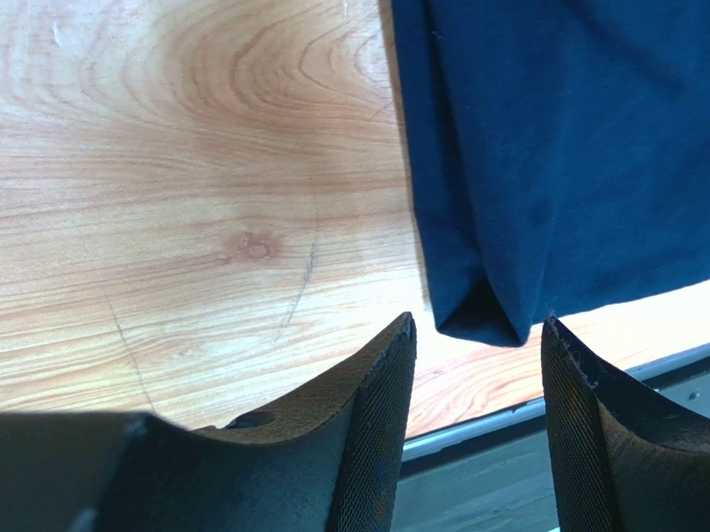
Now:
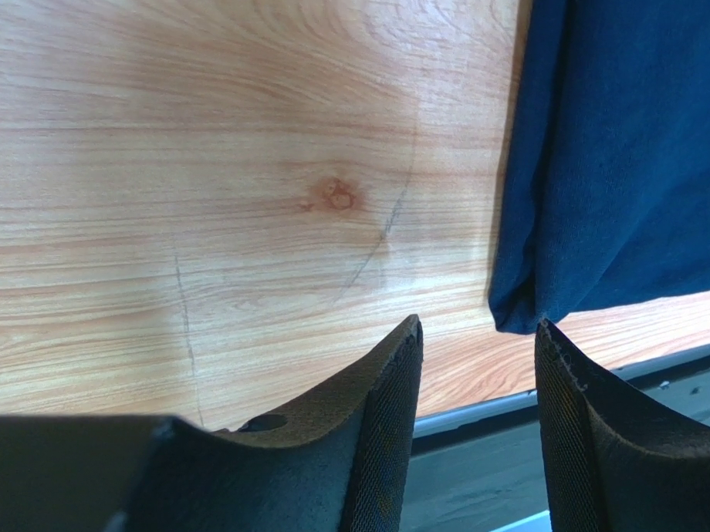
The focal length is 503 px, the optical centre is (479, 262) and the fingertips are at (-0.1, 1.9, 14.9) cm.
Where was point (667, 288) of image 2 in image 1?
[610, 292]
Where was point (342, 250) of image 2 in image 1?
[270, 295]
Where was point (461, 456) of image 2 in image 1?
[450, 477]
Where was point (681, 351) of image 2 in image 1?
[668, 357]
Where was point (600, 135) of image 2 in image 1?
[504, 153]
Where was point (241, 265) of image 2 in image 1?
[177, 317]
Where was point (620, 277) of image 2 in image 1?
[558, 283]
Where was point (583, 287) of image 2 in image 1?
[531, 294]
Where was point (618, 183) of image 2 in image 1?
[532, 193]
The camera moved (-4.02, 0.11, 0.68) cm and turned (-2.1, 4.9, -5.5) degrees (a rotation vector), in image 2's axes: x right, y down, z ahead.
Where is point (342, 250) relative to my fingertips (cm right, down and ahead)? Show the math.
Match in image 1: (270, 295)
Lens distortion: small
Without the rotation = (270, 295) rotated by (2.1, -4.9, 5.5) degrees = (216, 254)
Disparity in x = 216 - 342 = -126 px
Pixels from centre = 216 - 479 = -263 px
Depth = (focal length * move right - pixels from centre * move ahead) / disparity = (503 * (-4.02) - (-263) * 0.68) / (-126) = (-2022.06 - (-178.84)) / (-126) = -1843.22 / (-126) = 14.6 cm
Right of the camera = (x - centre x) * depth / focal length = (342 - 479) * 14.6 / 503 = -4.0 cm
Down from the camera = (y - centre y) * depth / focal length = (250 - 262) * 14.6 / 503 = -0.3 cm
From the fingertips = (right, down, depth) - fingertips = (-4.0, -0.3, 14.6) - (-0.1, 1.9, 14.9) = (-3.9, -2.2, -0.3) cm
Would the fingertips close on that exact spot? maybe
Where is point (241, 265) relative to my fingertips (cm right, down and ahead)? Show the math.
Match in image 1: (177, 317)
Lens distortion: small
Without the rotation = (177, 317) rotated by (2.1, -4.9, 5.5) degrees = (113, 268)
Disparity in x = 113 - 241 = -128 px
Pixels from centre = 113 - 479 = -366 px
Depth = (focal length * move right - pixels from centre * move ahead) / disparity = (503 * (-4.02) - (-366) * 0.68) / (-128) = (-2022.06 - (-248.88)) / (-128) = -1773.18 / (-128) = 13.9 cm
Right of the camera = (x - centre x) * depth / focal length = (241 - 479) * 13.9 / 503 = -6.6 cm
Down from the camera = (y - centre y) * depth / focal length = (265 - 262) * 13.9 / 503 = 0.1 cm
From the fingertips = (right, down, depth) - fingertips = (-6.6, 0.1, 13.9) - (-0.1, 1.9, 14.9) = (-6.5, -1.8, -1.0) cm
Would the fingertips close on that exact spot? no
